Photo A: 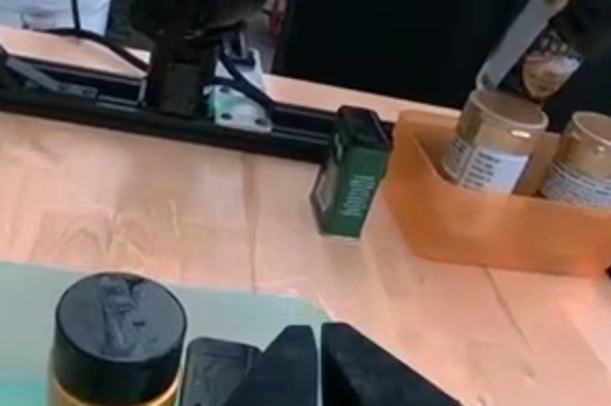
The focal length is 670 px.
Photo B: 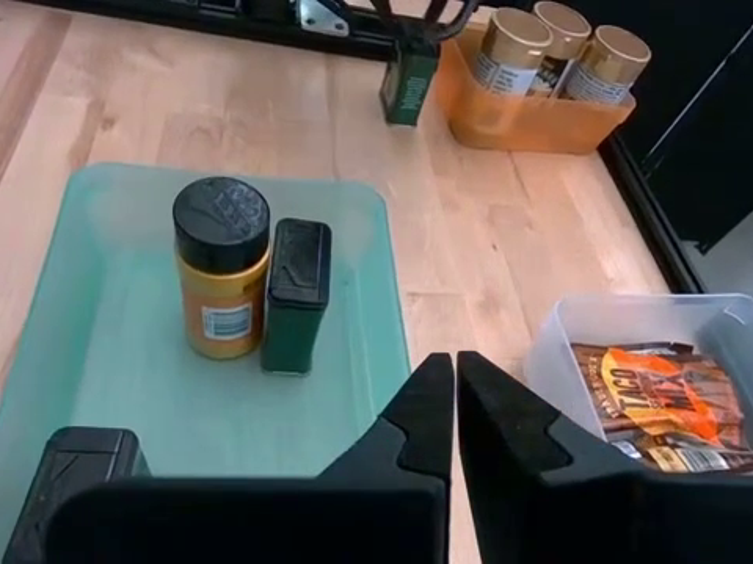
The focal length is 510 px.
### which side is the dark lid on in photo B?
left

